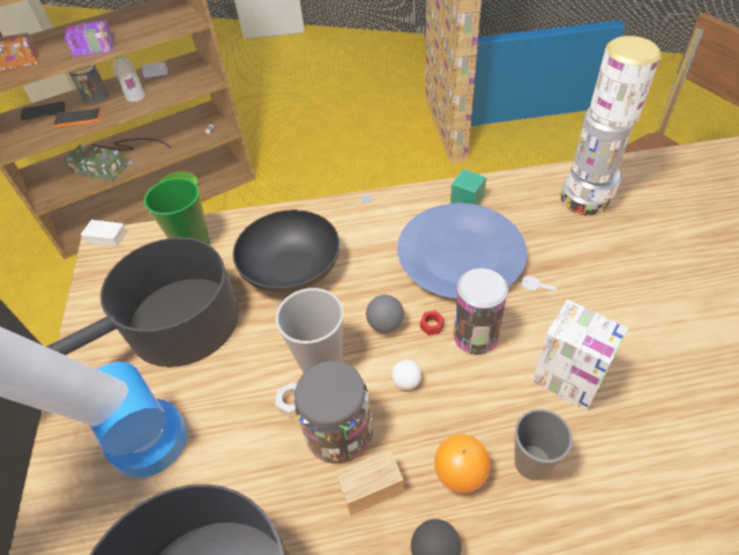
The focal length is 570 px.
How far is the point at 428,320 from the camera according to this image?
2.830ft

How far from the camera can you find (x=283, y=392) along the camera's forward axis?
78.0cm

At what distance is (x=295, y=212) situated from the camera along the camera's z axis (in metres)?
0.965

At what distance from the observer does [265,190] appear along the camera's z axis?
2.450 m

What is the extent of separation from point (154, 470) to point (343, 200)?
1.773 ft

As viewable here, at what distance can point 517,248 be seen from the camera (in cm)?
92.3

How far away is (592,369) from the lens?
686 mm

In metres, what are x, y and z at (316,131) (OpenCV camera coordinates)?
(-0.243, -0.681, 2.695)

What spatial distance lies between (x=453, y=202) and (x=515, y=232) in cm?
13.6

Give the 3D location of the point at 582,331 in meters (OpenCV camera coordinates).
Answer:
(0.262, 0.066, 0.691)

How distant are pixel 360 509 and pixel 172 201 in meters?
0.579

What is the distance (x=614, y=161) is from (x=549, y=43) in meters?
1.731

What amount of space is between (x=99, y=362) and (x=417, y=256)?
1.644ft

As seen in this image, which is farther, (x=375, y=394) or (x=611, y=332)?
(x=375, y=394)

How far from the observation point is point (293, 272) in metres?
0.938

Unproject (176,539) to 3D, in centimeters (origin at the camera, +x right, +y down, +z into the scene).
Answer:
(-22.5, 30.5, 68.3)

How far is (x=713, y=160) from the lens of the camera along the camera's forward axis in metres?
1.058

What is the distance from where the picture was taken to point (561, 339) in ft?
2.249

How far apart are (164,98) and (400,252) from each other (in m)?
1.532
